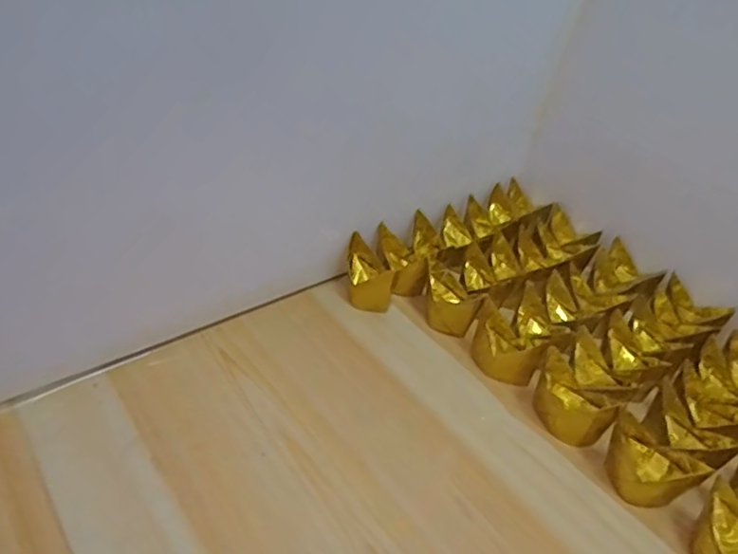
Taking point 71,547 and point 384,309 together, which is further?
point 384,309

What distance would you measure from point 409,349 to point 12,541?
0.27 meters

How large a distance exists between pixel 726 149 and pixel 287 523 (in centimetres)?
47.2

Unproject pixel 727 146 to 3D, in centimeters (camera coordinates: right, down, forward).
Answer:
(31.1, -11.3, 51.0)

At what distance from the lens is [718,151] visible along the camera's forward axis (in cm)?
51.3

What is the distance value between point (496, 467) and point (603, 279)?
0.23m

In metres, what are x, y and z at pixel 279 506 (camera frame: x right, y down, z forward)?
(-0.050, 0.127, 0.326)

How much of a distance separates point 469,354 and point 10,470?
0.996ft

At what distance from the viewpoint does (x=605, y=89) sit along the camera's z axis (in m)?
0.52

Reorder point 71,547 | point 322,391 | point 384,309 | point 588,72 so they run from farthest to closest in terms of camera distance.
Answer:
point 588,72 > point 384,309 > point 322,391 > point 71,547

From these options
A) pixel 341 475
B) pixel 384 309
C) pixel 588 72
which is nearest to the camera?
pixel 341 475

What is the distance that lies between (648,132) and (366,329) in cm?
31.3

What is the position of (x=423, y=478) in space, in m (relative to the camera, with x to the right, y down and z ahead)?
(0.032, 0.119, 0.347)

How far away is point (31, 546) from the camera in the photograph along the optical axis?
28.8 centimetres

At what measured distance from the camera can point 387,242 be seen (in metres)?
0.50

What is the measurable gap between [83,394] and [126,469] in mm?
66

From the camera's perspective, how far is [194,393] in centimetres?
37.7

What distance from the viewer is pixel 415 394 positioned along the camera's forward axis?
401 mm

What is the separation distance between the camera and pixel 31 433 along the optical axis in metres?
0.34

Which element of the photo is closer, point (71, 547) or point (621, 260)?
point (71, 547)

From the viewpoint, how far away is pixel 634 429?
1.221ft

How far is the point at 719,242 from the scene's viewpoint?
0.52m
